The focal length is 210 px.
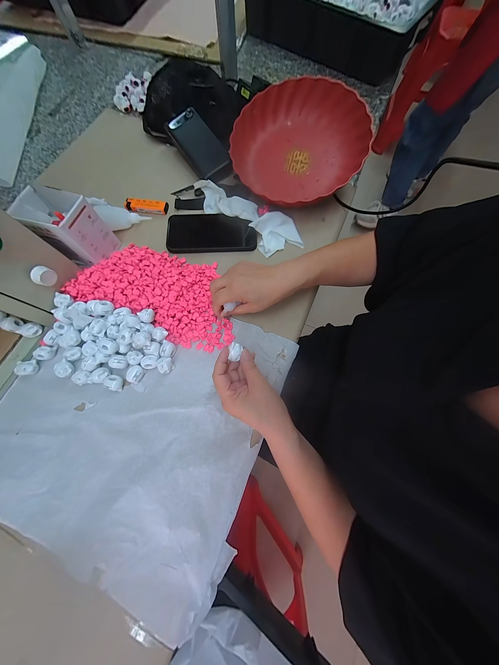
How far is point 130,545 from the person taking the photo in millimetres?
259

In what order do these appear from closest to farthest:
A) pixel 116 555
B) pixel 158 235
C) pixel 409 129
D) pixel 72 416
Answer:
pixel 116 555
pixel 72 416
pixel 158 235
pixel 409 129

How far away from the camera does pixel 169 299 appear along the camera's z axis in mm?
330

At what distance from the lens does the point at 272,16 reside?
0.553 metres

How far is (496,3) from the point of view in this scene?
646mm

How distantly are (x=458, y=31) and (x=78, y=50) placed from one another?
5.507 ft

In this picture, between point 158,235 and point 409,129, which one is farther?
point 409,129

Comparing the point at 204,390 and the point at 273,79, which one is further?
the point at 273,79

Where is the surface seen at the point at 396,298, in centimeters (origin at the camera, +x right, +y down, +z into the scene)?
(27.6, -6.5, 39.8)

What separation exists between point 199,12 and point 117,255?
1015 mm

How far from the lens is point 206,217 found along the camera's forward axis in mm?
403

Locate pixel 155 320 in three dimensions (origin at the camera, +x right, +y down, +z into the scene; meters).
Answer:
(-0.148, -0.020, 0.334)

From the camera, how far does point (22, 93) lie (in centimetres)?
52.6

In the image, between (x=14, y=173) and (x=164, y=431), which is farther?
(x=14, y=173)

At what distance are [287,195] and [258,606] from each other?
0.786 metres

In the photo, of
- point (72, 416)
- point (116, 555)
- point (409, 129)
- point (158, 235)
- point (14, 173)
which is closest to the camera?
point (116, 555)

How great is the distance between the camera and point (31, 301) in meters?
0.306

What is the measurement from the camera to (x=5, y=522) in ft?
0.887

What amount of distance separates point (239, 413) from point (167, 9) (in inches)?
48.85

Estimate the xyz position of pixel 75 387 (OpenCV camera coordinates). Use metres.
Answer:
(-0.262, 0.082, 0.319)

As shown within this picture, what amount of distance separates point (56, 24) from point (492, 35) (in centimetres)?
132.1

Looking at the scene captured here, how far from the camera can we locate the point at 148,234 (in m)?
0.399

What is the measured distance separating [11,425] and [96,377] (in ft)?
0.458
